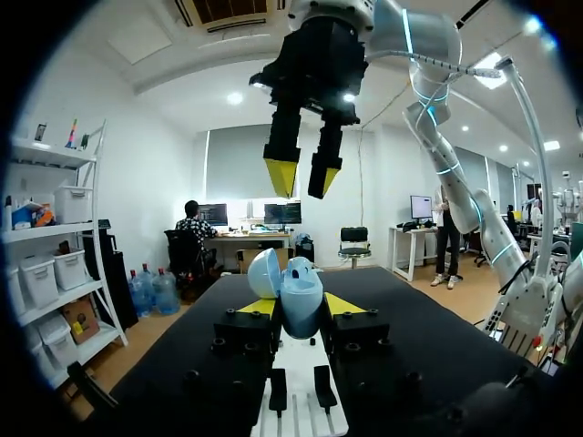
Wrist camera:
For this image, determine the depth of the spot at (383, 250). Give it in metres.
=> 2.892 metres from the camera.
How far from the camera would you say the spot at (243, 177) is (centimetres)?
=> Roughly 289.8 centimetres.
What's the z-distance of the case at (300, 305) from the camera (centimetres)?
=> 10.1 centimetres, roughly.
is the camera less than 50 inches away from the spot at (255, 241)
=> No
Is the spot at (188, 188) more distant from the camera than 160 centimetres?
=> Yes
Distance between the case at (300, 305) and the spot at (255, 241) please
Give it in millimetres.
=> It comes to 2720 millimetres.
